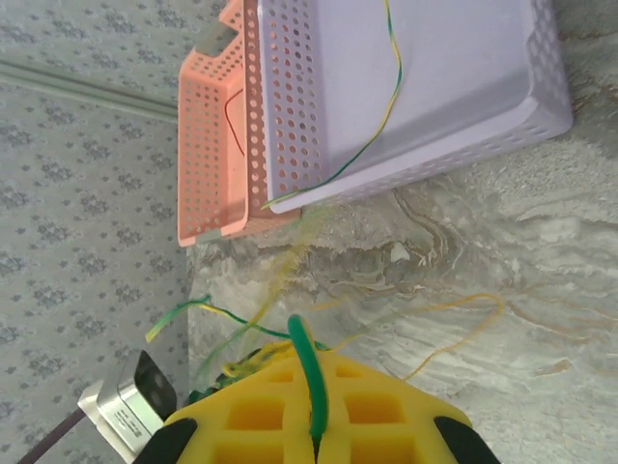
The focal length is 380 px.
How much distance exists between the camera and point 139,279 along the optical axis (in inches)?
29.94

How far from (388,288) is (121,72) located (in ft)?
2.285

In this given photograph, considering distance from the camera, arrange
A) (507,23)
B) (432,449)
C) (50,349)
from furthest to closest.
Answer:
(50,349), (507,23), (432,449)

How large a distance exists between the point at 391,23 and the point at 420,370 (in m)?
0.330

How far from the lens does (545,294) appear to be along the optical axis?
25.5 cm

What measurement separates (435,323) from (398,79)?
0.228 meters

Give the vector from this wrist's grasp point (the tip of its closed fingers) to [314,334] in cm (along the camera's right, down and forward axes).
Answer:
(0.4, 8.4, 34.7)

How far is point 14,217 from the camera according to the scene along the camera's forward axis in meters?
0.651

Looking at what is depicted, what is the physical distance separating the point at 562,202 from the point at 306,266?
27.8cm

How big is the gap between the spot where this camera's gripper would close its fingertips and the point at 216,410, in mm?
32

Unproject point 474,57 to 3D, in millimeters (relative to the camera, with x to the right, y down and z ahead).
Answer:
(132, -140, 300)

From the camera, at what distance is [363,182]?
0.281 m

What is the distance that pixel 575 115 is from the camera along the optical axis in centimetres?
24.6

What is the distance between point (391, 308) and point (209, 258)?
413mm

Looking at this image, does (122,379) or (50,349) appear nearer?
(122,379)

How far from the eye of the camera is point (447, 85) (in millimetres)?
318

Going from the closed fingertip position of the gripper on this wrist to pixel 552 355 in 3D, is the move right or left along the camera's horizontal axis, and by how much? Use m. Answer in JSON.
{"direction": "right", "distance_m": 0.160}

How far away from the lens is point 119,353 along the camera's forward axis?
71.1 cm

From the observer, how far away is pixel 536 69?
0.200 m

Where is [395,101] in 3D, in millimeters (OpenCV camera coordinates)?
(82, -126, 361)

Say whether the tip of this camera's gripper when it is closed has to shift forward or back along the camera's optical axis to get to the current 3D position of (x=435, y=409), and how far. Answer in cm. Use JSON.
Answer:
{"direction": "back", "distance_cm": 2.8}

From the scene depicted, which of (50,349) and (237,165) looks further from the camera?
(50,349)

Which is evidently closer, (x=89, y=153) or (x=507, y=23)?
(x=507, y=23)

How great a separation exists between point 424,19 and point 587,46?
14.4 cm

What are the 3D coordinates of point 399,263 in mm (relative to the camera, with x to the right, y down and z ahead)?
(83, 29, 351)

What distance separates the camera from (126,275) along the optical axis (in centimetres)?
74.6

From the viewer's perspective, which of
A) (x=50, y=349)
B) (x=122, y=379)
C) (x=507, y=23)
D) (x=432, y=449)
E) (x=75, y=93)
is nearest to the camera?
(x=432, y=449)
